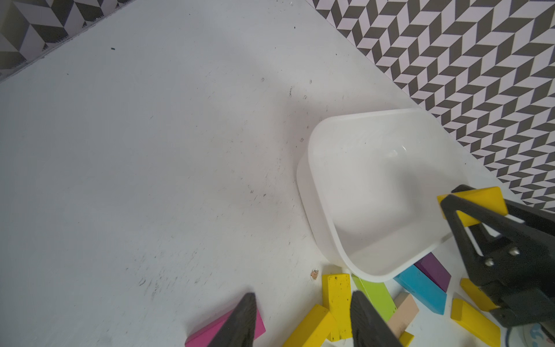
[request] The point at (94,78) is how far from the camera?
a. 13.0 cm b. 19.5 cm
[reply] b. 19.5 cm
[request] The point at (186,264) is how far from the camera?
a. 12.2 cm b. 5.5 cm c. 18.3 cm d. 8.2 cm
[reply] c. 18.3 cm
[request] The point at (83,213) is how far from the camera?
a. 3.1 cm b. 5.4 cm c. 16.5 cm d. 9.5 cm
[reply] c. 16.5 cm
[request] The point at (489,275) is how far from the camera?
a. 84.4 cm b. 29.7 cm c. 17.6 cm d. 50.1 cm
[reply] c. 17.6 cm
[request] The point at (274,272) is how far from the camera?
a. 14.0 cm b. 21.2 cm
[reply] b. 21.2 cm
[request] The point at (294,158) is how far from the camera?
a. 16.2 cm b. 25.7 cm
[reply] b. 25.7 cm
